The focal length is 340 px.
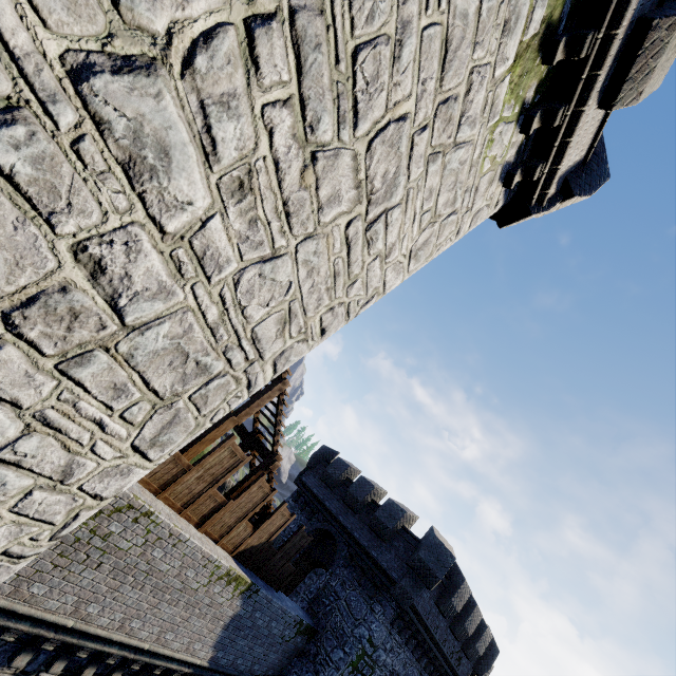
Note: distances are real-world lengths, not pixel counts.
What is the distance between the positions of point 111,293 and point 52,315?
43 centimetres

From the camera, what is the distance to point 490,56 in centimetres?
446

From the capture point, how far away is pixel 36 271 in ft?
7.83

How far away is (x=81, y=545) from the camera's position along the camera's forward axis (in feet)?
21.8

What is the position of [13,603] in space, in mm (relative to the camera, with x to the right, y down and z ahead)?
(-5938, 4857, 6180)

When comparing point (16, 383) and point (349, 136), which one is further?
point (349, 136)

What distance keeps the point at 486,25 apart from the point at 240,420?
9.59 meters

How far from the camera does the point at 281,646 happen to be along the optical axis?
538 inches

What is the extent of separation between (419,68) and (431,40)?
26 cm

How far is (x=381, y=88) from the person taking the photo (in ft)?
11.6

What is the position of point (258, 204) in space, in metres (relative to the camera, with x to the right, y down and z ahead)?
(-0.78, -1.30, 3.30)

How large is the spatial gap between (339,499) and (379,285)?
1813cm

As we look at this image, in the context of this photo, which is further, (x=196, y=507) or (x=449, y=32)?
(x=196, y=507)

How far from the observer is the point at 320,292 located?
4742mm

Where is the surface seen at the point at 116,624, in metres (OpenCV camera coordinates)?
(-5.18, 6.71, 7.91)

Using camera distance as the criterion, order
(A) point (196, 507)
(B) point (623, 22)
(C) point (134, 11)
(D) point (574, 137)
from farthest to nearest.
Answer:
(A) point (196, 507) → (D) point (574, 137) → (B) point (623, 22) → (C) point (134, 11)

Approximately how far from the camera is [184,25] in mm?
2203

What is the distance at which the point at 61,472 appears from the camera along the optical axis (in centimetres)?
346

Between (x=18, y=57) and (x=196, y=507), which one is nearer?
(x=18, y=57)

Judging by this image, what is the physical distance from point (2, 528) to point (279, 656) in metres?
15.4

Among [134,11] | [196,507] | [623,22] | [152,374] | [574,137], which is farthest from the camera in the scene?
[196,507]

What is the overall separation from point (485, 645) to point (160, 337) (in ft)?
81.9

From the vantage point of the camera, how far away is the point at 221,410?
4.68 m
